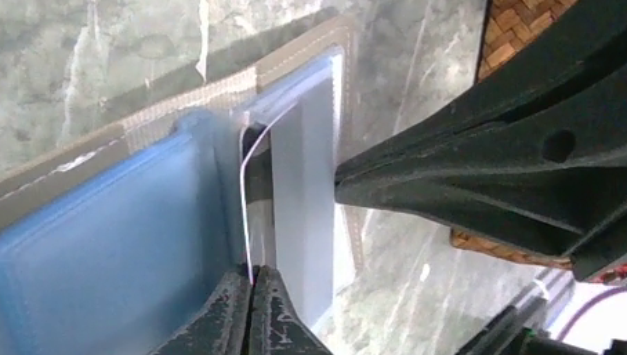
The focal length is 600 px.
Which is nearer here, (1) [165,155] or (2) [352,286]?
(1) [165,155]

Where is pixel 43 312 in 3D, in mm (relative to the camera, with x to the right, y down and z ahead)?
(-56, 28, 119)

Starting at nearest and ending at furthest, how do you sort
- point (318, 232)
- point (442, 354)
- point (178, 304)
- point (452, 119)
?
point (178, 304) < point (452, 119) < point (318, 232) < point (442, 354)

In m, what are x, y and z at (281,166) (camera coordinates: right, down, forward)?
(-0.010, -0.003, 0.180)

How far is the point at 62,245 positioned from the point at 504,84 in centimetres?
12.3

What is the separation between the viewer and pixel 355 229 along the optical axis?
0.787 feet

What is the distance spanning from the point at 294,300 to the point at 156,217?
72 mm

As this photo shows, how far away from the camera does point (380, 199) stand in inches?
8.03

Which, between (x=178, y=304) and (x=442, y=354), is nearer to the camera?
(x=178, y=304)

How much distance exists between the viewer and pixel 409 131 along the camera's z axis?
190mm

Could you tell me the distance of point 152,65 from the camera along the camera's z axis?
142 mm

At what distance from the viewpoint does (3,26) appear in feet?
0.362

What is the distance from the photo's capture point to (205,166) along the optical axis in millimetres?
155

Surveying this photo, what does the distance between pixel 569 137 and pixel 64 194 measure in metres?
0.122

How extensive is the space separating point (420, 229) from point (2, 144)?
0.729ft

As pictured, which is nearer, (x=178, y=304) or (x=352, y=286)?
(x=178, y=304)

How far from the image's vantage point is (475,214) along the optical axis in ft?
0.666

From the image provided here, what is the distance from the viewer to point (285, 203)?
185 millimetres

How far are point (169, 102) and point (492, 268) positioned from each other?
33.1cm

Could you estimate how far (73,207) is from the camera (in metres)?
0.123

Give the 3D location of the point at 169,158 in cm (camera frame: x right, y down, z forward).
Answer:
(-3.5, -0.5, 14.4)

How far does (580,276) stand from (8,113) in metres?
0.175

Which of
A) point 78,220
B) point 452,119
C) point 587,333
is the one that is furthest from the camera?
point 587,333
